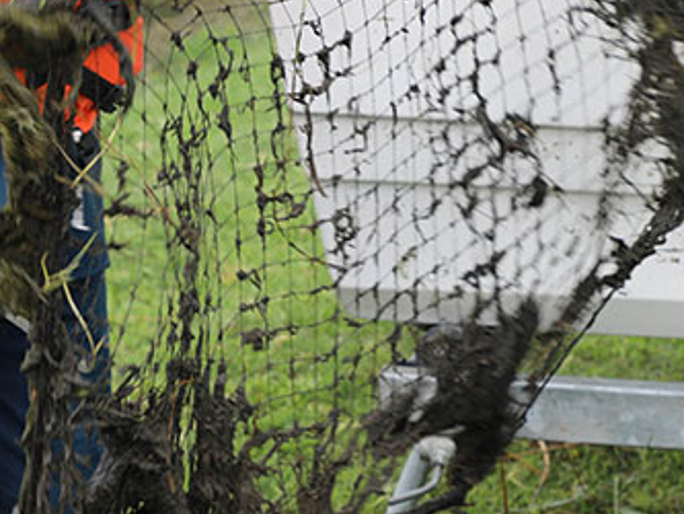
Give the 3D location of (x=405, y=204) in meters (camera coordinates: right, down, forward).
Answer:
(0.12, -0.10, 3.00)

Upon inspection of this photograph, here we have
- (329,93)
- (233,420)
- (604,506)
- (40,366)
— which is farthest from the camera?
(604,506)

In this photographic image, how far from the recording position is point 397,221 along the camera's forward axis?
2994 millimetres

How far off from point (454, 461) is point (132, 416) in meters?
0.60

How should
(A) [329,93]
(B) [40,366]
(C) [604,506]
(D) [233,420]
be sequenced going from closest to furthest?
(B) [40,366] < (D) [233,420] < (A) [329,93] < (C) [604,506]

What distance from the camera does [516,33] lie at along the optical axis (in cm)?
288

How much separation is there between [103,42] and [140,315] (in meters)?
3.01

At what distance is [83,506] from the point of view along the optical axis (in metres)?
2.18

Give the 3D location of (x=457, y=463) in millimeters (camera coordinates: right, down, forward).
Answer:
(180, 324, 2558)

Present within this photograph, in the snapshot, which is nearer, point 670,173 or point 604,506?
point 670,173

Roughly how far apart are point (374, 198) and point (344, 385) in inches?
23.0

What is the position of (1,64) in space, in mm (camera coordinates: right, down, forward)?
(-406, -228, 1885)

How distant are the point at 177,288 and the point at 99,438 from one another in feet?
0.83

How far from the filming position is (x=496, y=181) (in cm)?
292

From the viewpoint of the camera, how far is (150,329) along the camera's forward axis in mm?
4899

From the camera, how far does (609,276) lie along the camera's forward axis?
255 centimetres

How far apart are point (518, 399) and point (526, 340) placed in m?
0.10

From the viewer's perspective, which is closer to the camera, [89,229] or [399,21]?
[89,229]

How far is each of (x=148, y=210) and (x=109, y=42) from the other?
377 mm

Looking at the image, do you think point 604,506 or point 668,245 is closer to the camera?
point 668,245

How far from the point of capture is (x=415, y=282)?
8.98 ft

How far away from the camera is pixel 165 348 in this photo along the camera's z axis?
239 cm

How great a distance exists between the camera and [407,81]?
9.60ft
